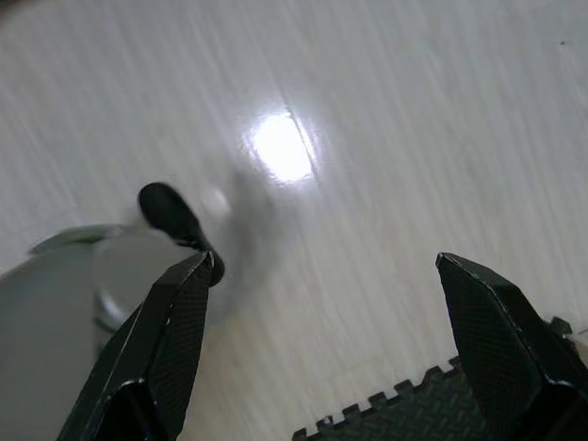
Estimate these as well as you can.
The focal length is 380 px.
Input: From where this photo was taken, how far away is the black foam mat at (418, 413)?
Output: Approximately 25.3 in
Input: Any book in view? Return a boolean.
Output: False
